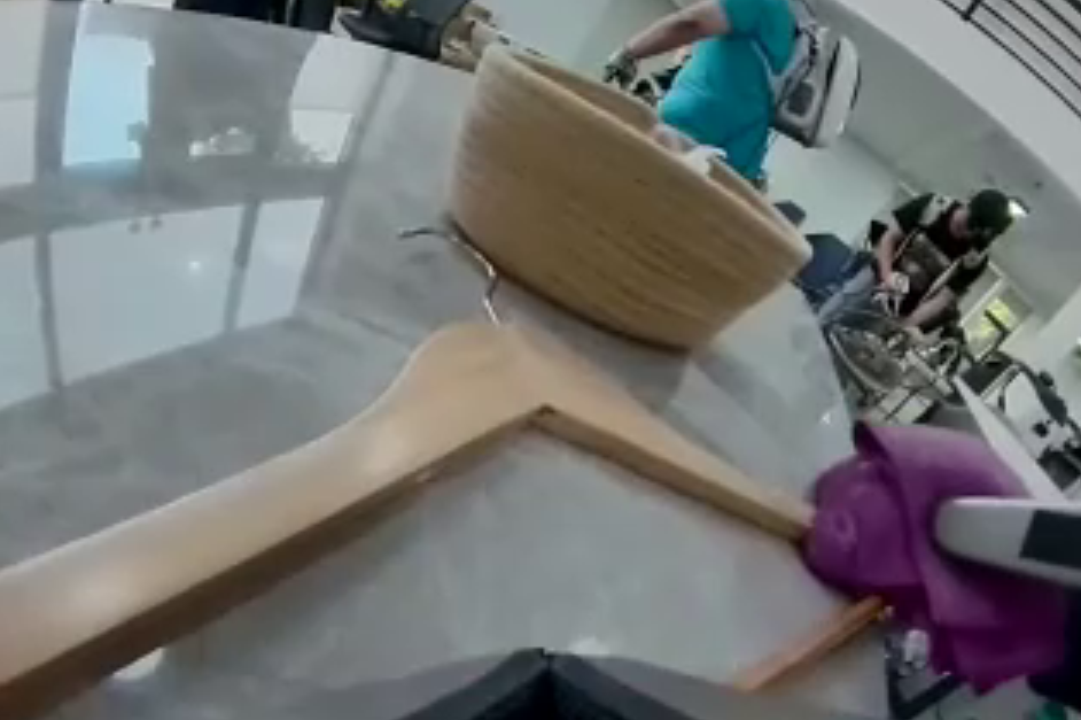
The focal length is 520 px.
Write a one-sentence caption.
A wooden hanger and a tan basket rest on a shiny grey table, with people in the room behind.

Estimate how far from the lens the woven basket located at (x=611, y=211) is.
about 227 millimeters

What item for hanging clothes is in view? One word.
Hanger

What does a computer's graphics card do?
It processes and produces the images shown on the screen.

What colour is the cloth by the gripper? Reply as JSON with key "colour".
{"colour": "purple"}

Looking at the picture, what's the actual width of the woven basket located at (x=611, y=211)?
about 96 millimeters

